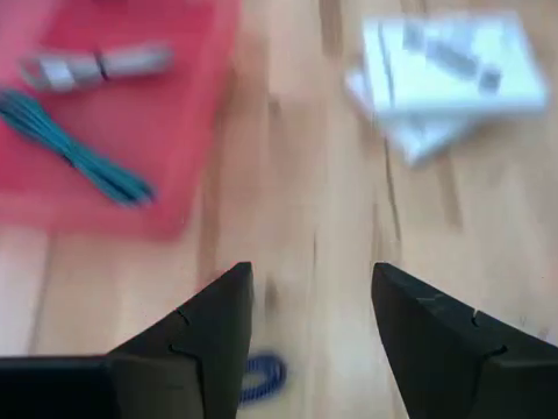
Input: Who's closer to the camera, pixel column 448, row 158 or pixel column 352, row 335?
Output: pixel column 352, row 335
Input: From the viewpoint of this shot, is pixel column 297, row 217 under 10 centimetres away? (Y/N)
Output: N
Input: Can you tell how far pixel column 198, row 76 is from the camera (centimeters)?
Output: 31.3
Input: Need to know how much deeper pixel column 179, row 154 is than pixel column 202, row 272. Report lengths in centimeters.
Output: 3.8
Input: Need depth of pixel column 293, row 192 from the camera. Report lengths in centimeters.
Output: 26.8
